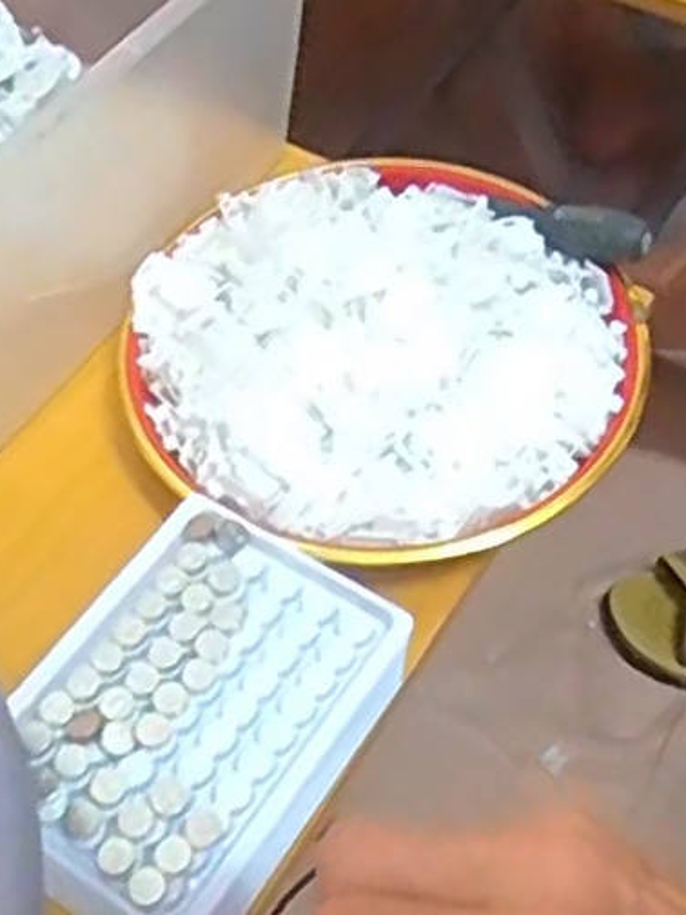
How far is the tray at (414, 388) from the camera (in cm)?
51.0
